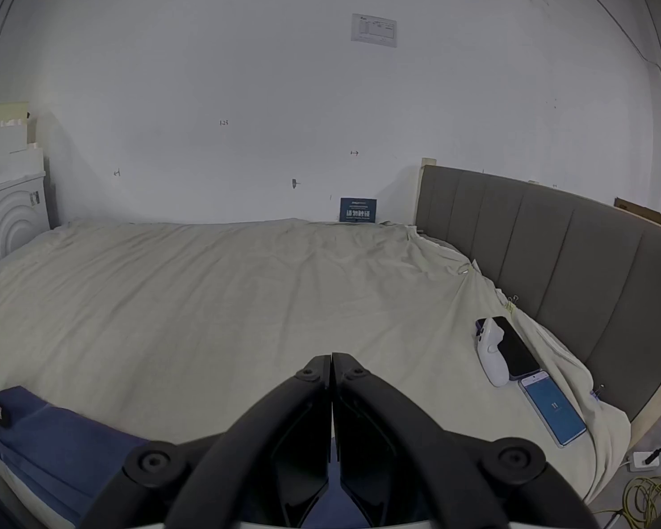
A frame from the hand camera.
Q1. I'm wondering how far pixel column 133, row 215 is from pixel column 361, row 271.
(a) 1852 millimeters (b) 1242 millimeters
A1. (b)

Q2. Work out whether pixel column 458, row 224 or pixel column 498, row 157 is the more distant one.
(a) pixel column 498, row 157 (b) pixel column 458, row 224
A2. (a)

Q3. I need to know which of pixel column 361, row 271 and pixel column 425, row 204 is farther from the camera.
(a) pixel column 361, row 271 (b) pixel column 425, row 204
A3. (b)

